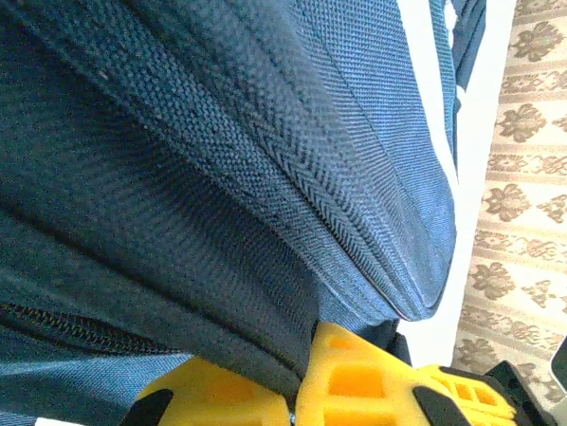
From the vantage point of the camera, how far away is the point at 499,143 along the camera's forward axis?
0.667 m

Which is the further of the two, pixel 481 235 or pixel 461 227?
pixel 481 235

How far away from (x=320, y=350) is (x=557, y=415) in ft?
0.667

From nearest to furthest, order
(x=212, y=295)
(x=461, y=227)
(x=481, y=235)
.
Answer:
(x=212, y=295), (x=461, y=227), (x=481, y=235)

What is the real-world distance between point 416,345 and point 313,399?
524mm

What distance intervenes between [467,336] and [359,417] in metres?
0.729

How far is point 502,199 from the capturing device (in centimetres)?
65.7

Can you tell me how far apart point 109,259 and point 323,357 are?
4.6cm

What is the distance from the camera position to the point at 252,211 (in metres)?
0.066

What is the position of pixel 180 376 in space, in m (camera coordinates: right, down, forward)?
(-0.019, 0.030, 0.068)

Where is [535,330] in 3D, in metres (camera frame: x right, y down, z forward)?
(0.416, 0.194, 0.602)

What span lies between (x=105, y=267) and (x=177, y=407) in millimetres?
28

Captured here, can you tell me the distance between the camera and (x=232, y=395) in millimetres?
61

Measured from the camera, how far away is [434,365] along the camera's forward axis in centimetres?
20.3

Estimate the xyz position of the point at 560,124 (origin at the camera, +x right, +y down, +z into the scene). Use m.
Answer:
(0.459, -0.146, 0.602)

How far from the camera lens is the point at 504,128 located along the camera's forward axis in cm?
66.3

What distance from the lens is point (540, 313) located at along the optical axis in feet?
1.961

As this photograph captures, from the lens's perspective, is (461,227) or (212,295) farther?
(461,227)

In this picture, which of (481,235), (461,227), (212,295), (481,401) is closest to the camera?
(212,295)

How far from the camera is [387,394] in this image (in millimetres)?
61

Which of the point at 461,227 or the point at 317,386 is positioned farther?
the point at 461,227

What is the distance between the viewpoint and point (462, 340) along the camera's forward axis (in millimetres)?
684

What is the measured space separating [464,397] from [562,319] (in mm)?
523
